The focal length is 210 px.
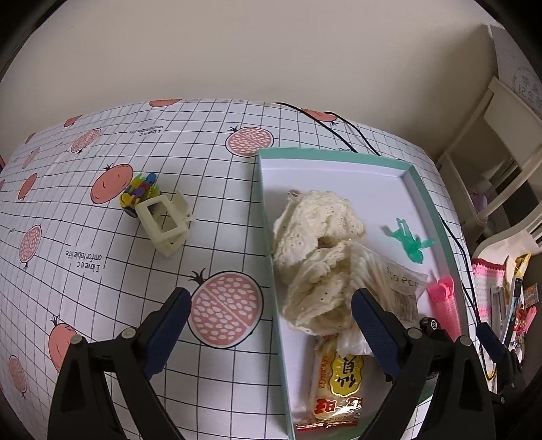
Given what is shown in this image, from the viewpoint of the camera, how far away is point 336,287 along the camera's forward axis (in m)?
0.14

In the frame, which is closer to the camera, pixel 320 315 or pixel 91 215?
pixel 320 315

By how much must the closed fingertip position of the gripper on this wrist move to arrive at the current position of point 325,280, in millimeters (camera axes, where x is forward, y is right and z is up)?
(13, 41, 1)

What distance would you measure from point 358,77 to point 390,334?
40.8 cm

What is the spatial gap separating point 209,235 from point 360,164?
0.671 ft

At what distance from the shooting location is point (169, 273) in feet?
0.56

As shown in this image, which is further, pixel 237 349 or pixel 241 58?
pixel 241 58

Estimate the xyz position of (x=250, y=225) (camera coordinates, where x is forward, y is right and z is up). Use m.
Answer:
(0.203, -0.018, 0.008)

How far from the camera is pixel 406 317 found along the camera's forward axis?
0.11 meters

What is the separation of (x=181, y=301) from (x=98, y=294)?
136 mm

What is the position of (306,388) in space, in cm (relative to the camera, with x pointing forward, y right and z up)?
(13.7, 3.1, -13.0)

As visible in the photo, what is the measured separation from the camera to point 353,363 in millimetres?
126

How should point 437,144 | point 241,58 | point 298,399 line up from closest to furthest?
point 298,399 → point 241,58 → point 437,144

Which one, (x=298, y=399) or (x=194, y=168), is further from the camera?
(x=194, y=168)

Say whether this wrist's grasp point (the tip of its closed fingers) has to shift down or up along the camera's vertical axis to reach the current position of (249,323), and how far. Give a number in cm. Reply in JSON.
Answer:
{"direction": "down", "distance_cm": 4.0}

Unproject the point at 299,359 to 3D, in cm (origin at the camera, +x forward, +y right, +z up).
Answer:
(14.9, 2.5, -10.5)

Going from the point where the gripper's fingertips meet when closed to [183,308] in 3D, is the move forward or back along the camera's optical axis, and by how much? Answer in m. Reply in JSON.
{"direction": "back", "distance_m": 0.033}

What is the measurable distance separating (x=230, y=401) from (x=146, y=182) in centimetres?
21.1

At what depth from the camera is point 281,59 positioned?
269 millimetres

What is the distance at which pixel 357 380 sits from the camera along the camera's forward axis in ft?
0.39

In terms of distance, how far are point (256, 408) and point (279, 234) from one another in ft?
0.48

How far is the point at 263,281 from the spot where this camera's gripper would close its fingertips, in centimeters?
5.0

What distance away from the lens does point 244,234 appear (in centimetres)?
19.8

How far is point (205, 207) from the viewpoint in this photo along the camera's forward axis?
20.6 cm

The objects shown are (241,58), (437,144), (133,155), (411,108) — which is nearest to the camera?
(133,155)

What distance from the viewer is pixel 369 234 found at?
212 mm

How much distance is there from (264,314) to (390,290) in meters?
0.10
